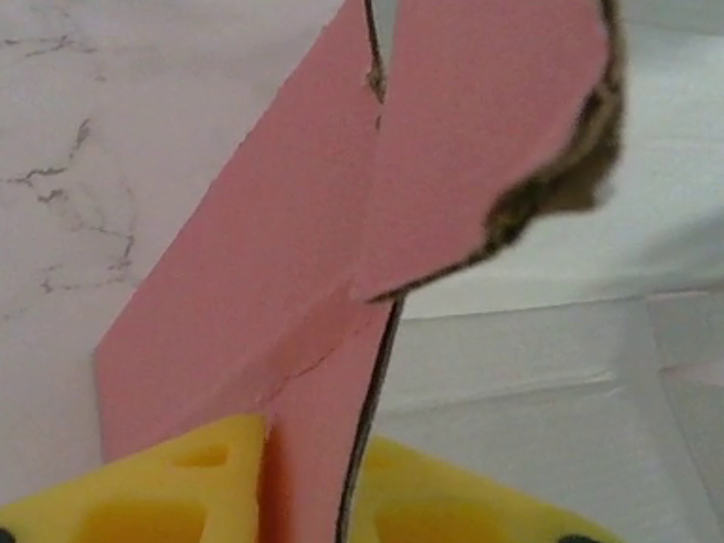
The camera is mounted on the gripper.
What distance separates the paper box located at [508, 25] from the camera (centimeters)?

6.0

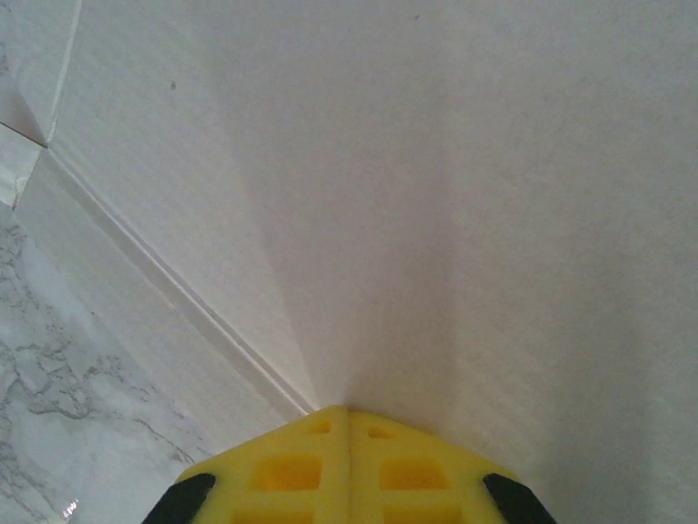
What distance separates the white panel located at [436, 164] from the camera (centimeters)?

7.6

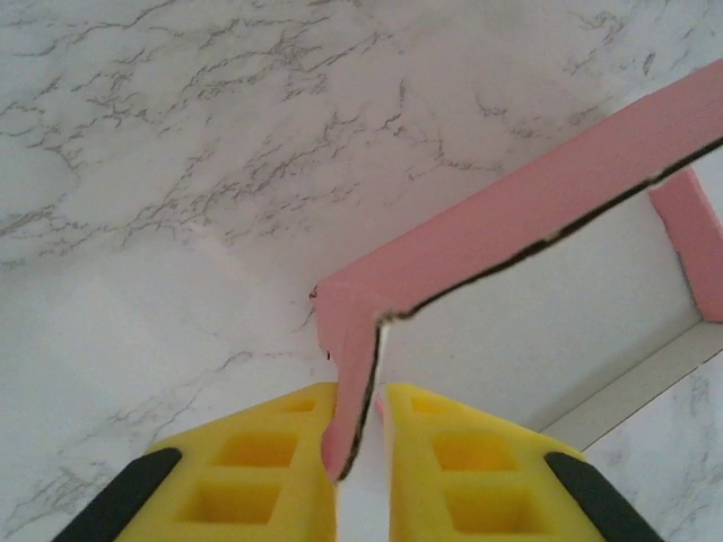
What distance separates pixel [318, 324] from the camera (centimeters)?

22.0

